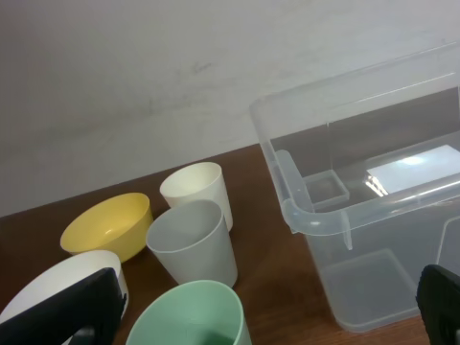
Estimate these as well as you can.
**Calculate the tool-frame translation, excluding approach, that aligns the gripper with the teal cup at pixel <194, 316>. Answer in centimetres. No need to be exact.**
Left: 6 centimetres, down: 13 centimetres.

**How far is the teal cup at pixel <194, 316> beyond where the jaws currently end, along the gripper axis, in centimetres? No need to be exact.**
9 centimetres.

